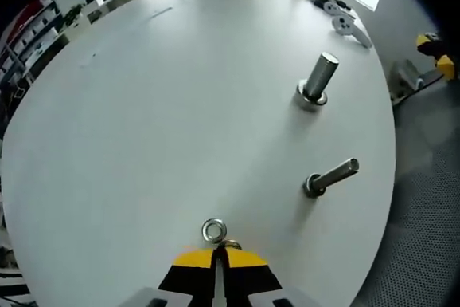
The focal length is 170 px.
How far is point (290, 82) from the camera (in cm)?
16.8
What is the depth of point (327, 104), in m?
0.16
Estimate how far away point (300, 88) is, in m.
0.14
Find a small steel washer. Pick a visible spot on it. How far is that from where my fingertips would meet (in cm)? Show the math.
Where the fingertips would meet: at (213, 239), depth: about 12.4 cm
Small steel washer: at (212, 222), depth: about 13.0 cm
Forward = object depth - fingertip depth = 13.0 - 12.4 = 0.6 cm
Right of the fingertips: about -0.1 cm
Down from the fingertips: about -1.2 cm
Distance = sqrt(forward^2 + right^2 + down^2) = sqrt(0.6^2 + (-0.1)^2 + (-1.2)^2) = 1.3 cm
